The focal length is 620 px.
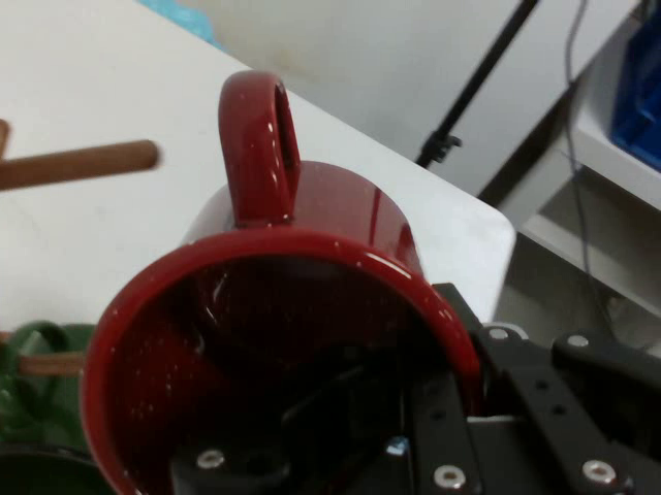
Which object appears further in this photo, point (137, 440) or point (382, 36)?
point (382, 36)

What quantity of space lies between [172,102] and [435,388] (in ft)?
1.809

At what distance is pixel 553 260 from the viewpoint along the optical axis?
57.32 inches

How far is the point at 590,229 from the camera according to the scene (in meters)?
1.306

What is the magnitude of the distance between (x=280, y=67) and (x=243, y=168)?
1.048 m

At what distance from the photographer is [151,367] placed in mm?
169

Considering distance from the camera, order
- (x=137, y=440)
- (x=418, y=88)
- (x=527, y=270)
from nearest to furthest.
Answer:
1. (x=137, y=440)
2. (x=418, y=88)
3. (x=527, y=270)

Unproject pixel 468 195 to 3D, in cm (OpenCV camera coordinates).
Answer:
(15.0, -5.6, 68.6)

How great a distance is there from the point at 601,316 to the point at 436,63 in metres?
0.738

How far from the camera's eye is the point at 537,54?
95.0cm

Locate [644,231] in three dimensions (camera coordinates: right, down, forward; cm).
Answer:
(67.6, -3.3, 136.0)

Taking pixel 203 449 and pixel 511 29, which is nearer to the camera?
pixel 203 449

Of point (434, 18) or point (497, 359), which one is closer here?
point (497, 359)

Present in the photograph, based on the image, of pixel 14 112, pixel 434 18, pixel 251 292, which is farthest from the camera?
pixel 434 18

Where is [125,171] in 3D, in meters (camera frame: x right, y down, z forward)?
(-0.058, -0.021, 0.179)

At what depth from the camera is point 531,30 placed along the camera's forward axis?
3.030ft

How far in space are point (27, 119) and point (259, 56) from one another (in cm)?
65.3

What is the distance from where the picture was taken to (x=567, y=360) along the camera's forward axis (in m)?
0.142

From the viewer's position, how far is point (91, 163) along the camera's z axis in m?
0.176

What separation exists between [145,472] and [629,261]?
130.9cm

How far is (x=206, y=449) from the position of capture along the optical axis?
11.4 centimetres

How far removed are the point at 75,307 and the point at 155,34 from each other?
0.334 m

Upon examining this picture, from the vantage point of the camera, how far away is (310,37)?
3.505ft
